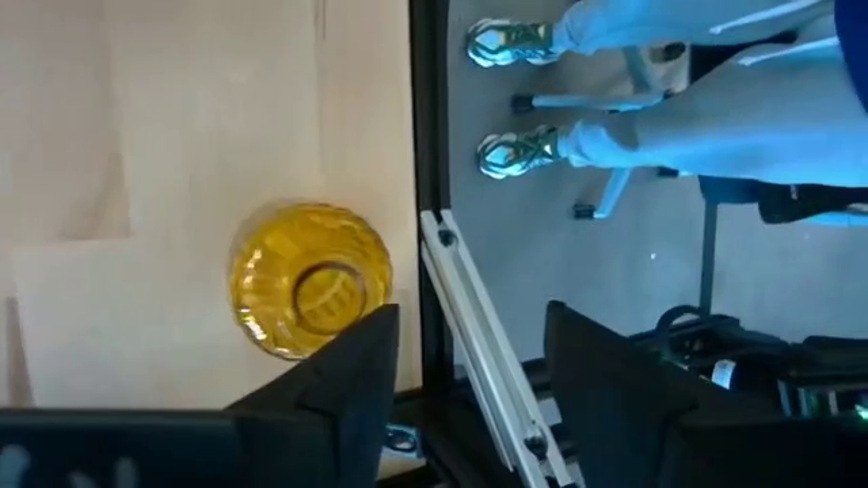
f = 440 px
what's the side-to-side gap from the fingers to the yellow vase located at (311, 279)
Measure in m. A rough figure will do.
Left 0.05 m.
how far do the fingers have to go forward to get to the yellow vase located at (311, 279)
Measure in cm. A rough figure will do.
Approximately 4 cm.
